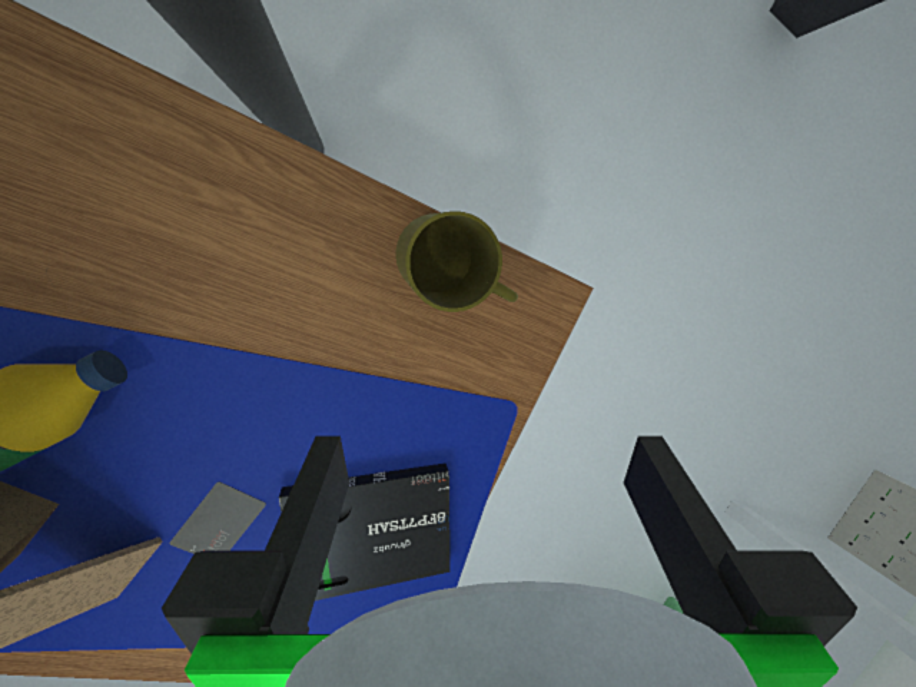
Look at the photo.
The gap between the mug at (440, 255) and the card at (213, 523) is 274 mm.
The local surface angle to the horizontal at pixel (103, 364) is 90°.
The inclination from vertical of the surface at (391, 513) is 90°.
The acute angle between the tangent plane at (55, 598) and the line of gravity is 39°.
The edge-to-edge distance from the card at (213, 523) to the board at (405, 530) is 18 mm.
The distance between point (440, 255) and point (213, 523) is 359 mm.
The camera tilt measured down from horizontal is 68°.
